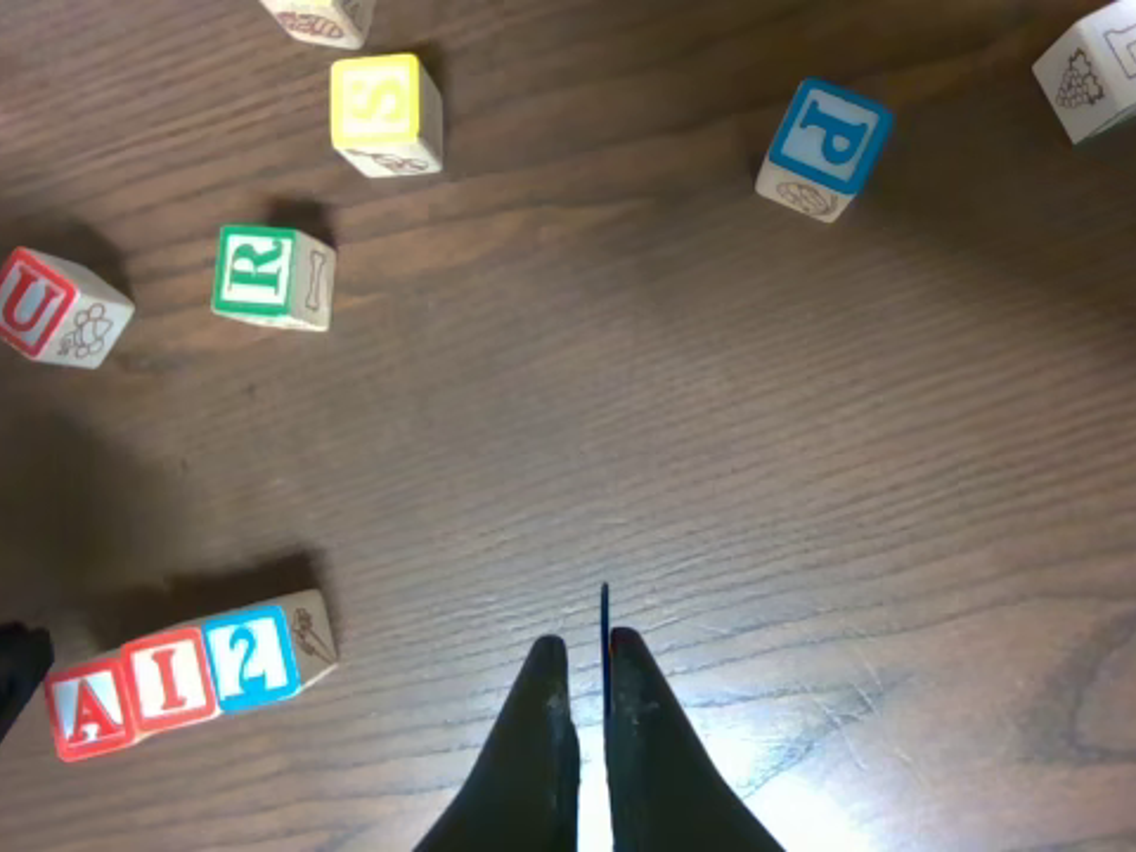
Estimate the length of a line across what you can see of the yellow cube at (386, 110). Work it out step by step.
Actual span ≈ 3.8 cm
Edge pixels: (386, 57), (386, 176)
Span in pixels = 176 - 57 = 119 px
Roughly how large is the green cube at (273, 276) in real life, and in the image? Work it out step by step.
Actual span ≈ 3.9 cm
Edge pixels: (215, 271), (333, 283)
Span in pixels = sqrt((333 - 215)^2 + (283 - 271)^2) = 119 px
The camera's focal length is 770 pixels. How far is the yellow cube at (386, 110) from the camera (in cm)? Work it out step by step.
Distance from the camera = focal length * actual span / span in pixels = 770 * 3.8 / 119 = 24.6 cm
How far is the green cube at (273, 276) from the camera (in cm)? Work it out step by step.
Distance from the camera = focal length * actual span / span in pixels = 770 * 3.9 / 119 = 25.2 cm
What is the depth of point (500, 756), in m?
0.066
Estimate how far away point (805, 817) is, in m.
0.258
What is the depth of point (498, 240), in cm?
27.6
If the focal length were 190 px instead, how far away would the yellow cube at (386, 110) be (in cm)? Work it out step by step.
Distance from the camera = focal length * actual span / span in pixels = 190 * 3.8 / 119 = 6.1 cm
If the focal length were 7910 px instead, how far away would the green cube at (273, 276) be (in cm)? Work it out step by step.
Distance from the camera = focal length * actual span / span in pixels = 7910 * 3.9 / 119 = 259.2 cm
